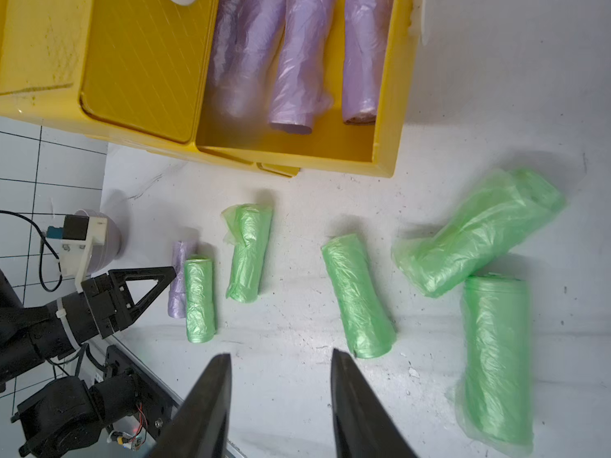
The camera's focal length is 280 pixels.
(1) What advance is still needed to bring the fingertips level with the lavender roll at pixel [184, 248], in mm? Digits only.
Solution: 273
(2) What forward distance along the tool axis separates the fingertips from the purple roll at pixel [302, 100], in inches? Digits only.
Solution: 6.0
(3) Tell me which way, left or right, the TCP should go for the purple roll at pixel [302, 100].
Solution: right
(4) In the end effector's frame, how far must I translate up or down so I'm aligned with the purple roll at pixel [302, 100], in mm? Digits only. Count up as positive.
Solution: 66
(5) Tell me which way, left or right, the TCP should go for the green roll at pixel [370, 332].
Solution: right
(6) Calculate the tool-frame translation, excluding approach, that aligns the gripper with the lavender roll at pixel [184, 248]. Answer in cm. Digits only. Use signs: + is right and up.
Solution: [-14.2, -13.5]
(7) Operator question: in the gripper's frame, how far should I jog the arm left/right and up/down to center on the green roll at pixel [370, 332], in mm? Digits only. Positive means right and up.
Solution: [77, -108]
